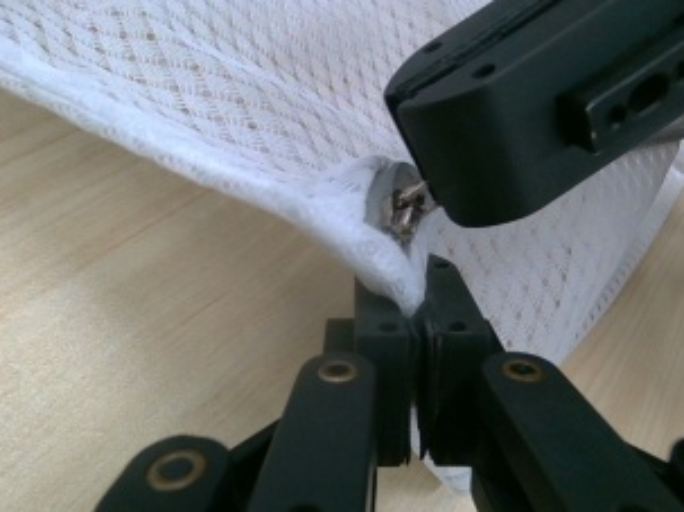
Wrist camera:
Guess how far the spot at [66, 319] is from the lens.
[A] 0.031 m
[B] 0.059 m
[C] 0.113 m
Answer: [C]
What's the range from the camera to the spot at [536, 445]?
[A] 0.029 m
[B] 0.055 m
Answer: [B]
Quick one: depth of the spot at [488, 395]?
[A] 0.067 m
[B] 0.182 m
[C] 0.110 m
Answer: [A]
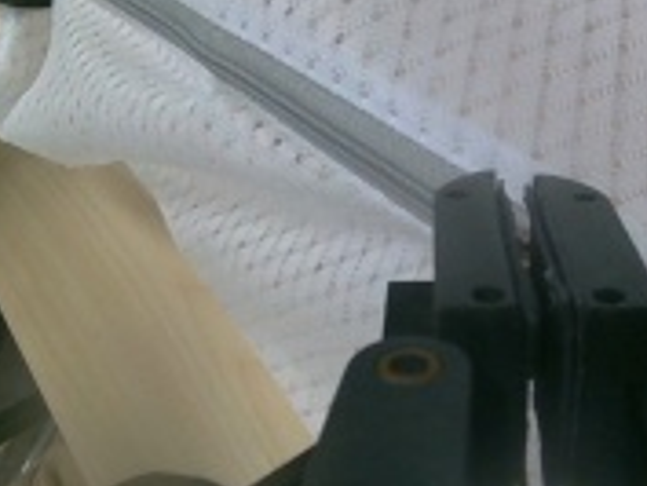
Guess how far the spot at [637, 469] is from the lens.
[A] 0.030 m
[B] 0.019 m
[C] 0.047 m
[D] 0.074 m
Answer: [D]
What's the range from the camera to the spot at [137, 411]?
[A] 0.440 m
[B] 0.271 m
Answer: [B]
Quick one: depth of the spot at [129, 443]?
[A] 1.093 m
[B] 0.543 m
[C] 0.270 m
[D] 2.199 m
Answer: [C]
